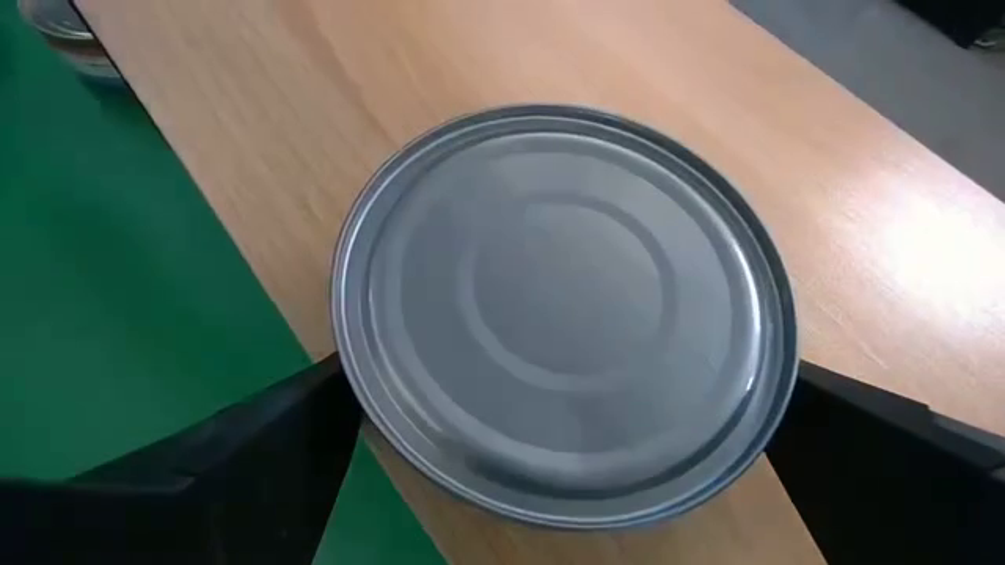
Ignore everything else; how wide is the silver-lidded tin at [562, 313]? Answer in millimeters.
~78 mm

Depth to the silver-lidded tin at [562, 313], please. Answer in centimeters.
~8.8 cm

